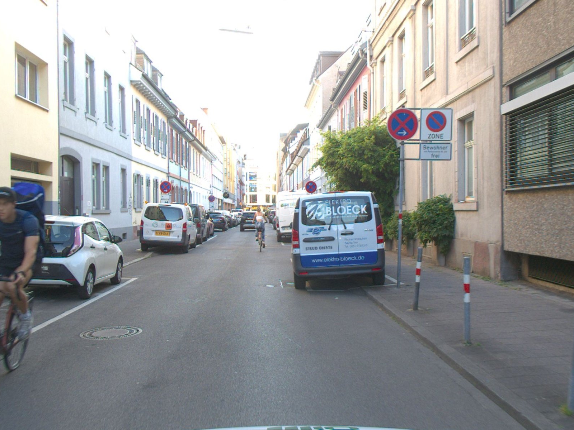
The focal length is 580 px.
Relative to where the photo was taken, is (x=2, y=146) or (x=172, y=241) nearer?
(x=2, y=146)

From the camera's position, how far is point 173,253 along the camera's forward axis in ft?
74.4

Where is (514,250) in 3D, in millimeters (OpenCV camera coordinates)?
(4349, 644, 11085)

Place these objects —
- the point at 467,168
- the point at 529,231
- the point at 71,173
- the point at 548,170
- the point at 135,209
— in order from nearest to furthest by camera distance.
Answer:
the point at 548,170
the point at 529,231
the point at 467,168
the point at 71,173
the point at 135,209

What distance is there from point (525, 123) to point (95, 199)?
1814 centimetres

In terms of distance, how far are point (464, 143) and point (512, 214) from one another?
3392 millimetres

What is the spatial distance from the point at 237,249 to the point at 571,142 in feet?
56.1

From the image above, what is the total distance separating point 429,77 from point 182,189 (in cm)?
3455

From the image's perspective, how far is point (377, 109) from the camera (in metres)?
24.2

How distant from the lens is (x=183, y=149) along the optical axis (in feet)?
160

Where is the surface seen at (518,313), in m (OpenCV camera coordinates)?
(3.23, 1.30, 8.12)

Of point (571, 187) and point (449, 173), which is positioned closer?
point (571, 187)

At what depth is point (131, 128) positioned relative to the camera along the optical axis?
2992 cm

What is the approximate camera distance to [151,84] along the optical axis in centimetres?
3200

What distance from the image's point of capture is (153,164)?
117 ft

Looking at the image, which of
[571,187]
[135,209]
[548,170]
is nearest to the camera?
[571,187]

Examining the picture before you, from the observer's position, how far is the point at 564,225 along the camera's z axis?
9163mm

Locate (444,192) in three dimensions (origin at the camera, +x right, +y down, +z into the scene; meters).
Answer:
(4.13, -0.56, 15.21)

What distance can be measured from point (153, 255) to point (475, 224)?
12790 millimetres

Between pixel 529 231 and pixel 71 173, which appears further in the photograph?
pixel 71 173

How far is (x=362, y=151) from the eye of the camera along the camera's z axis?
19694 mm

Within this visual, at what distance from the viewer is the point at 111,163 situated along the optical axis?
84.7 ft

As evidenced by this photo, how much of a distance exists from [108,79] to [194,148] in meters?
31.0
